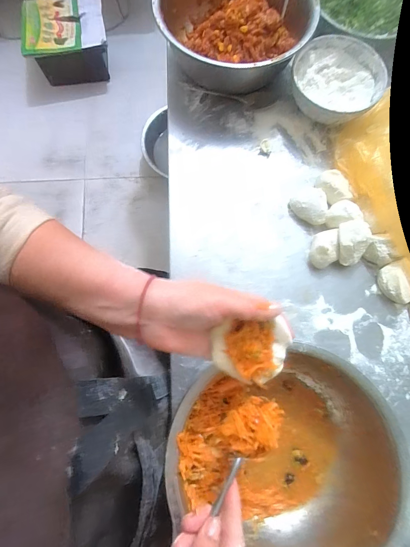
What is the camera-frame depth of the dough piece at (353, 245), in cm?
43.3
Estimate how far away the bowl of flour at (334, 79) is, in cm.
48.9
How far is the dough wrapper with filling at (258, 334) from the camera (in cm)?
28.9
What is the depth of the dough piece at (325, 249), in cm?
43.6
